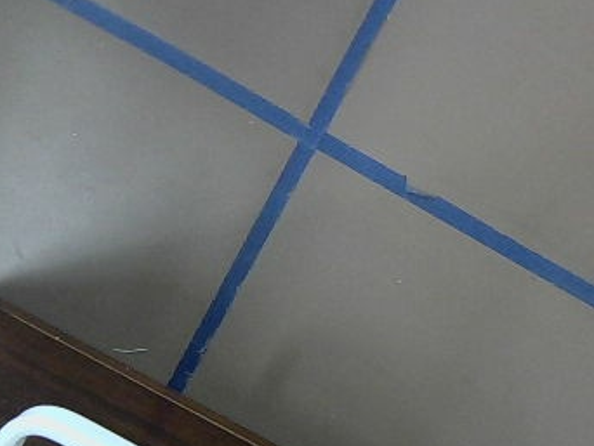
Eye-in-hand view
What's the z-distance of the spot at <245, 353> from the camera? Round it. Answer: 44 cm
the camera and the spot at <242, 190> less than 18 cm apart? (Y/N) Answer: N
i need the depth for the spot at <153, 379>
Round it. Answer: 45 cm
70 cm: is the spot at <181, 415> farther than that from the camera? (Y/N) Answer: N
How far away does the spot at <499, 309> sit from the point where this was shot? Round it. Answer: 42 cm
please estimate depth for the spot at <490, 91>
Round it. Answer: 41 cm
